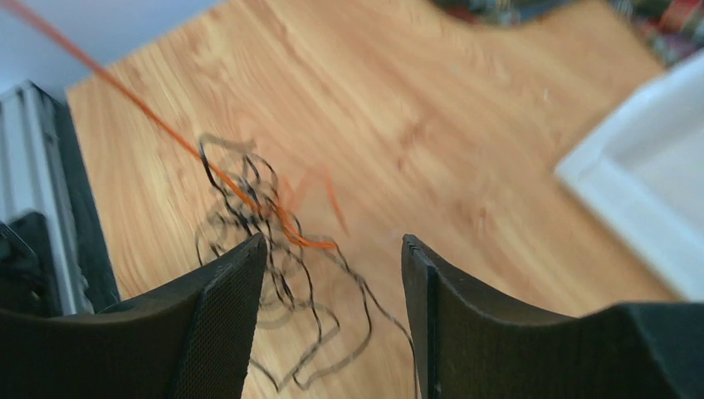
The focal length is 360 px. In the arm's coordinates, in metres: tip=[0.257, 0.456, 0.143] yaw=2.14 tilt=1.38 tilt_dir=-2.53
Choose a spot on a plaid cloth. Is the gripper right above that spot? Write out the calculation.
Plaid cloth: pixel (666, 21)
Spot straight below the gripper: (370, 307)
Error right in the picture ≈ 0.262 m
Error up in the picture ≈ 0.225 m
Picture right, in the arm's axes = (cos(yaw), sin(yaw)) = (cos(2.14), sin(2.14)) = (-0.539, 0.842)
Picture up, in the arm's axes = (-sin(yaw), cos(yaw)) = (-0.842, -0.539)
Move = error right × picture right + error up × picture up = 0.262 × (-0.539, 0.842) + 0.225 × (-0.842, -0.539) = (-0.331, 0.099) m
Target = tip + move = (0.257, 0.456) + (-0.331, 0.099) = (-0.074, 0.555) m
Length of the move = √((-0.331)² + 0.099²) = 0.345 m
Lined up (within 0.02 m)? 0.345 ≥ 0.02, so no
